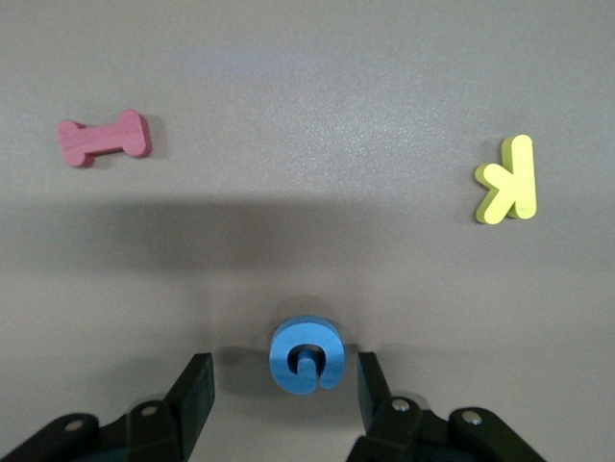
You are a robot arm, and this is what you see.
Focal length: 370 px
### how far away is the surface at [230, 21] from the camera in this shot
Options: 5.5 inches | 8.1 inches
5.5 inches

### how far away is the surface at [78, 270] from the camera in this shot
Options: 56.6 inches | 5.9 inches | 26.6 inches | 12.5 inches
5.9 inches

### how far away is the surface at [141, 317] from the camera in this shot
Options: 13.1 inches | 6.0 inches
6.0 inches

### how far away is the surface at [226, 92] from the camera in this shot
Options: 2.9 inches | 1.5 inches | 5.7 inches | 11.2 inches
5.7 inches

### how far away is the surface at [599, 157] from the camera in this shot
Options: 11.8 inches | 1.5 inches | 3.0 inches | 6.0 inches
6.0 inches

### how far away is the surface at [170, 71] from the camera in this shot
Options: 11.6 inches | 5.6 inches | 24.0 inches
5.6 inches

